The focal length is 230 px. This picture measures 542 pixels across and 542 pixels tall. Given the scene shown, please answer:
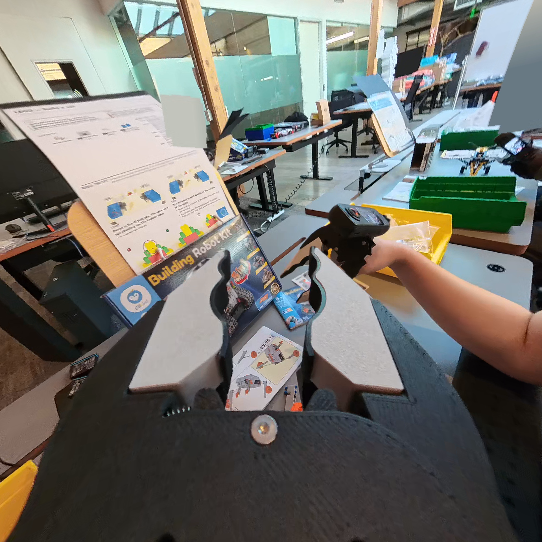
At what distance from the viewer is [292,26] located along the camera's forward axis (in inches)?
192.05

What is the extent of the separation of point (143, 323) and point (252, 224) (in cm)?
262.6

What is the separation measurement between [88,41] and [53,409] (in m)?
4.851

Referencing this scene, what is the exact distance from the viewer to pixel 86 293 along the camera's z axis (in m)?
1.547

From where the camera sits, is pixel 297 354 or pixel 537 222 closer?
pixel 297 354

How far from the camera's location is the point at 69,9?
2936mm

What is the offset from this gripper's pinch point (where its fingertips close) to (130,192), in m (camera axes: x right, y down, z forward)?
(-0.276, -0.141, 0.295)

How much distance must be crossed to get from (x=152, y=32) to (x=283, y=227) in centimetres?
430.1

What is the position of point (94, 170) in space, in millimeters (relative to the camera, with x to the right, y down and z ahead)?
(-320, -182, 413)

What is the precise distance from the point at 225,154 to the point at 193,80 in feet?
9.071

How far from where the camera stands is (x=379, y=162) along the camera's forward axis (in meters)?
1.342

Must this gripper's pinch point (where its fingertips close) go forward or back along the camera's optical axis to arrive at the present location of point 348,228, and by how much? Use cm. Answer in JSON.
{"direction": "forward", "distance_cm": 13.1}

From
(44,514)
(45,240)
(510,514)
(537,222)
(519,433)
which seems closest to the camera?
(44,514)

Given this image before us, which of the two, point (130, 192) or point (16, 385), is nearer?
point (130, 192)

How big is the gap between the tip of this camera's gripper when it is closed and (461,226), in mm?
862

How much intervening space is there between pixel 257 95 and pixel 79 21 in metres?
2.885

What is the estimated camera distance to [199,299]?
9.3 centimetres

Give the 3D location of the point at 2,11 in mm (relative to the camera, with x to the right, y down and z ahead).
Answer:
(-3051, -2948, 2583)

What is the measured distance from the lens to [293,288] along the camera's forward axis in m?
0.630

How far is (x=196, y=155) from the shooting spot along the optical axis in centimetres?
53.5

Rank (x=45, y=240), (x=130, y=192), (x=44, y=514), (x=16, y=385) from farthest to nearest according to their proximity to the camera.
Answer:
(x=16, y=385)
(x=45, y=240)
(x=130, y=192)
(x=44, y=514)

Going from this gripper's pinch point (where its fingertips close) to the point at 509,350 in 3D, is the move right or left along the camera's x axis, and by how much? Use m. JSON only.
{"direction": "right", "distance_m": 0.343}

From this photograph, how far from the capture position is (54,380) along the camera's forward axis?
518 millimetres

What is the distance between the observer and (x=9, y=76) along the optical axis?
276.4 cm

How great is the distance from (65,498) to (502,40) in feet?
13.573

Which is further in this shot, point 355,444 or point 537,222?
point 537,222

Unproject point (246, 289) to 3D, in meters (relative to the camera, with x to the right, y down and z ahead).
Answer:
(-0.056, 0.043, 0.530)
